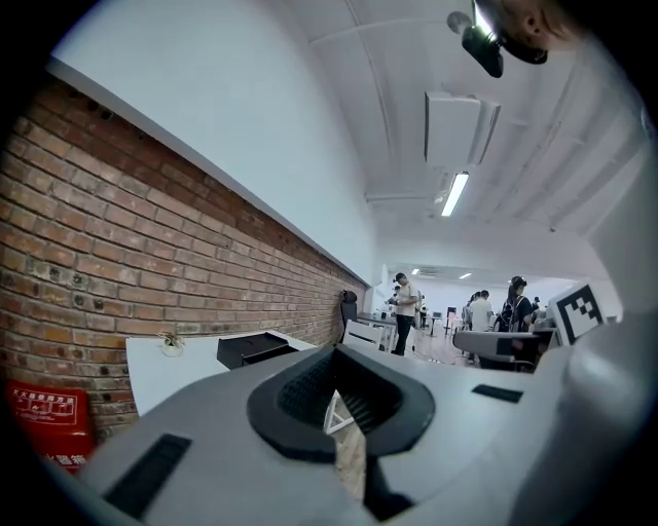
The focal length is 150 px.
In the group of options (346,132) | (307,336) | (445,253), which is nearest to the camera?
(307,336)

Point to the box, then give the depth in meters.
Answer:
(253,350), 0.455 meters

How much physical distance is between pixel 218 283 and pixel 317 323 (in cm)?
111.1

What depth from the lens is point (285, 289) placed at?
107.8 centimetres

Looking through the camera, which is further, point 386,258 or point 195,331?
point 386,258

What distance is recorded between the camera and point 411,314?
2584mm

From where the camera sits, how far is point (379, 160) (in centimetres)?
206.0

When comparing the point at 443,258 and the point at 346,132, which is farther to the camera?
the point at 443,258

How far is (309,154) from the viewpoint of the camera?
0.965m

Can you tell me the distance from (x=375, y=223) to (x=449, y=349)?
3.862 meters

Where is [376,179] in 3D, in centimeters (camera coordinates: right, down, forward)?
(80.9, -151.9, 246.0)

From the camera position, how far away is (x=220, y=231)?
0.622 meters

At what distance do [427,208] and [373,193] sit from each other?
1.218m

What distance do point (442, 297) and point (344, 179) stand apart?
5.512 m

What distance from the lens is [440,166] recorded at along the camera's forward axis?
1.512m

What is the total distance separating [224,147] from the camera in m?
0.443

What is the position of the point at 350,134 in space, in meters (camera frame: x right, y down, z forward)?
(0.252, -1.713, 1.653)

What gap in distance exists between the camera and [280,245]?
99.9cm
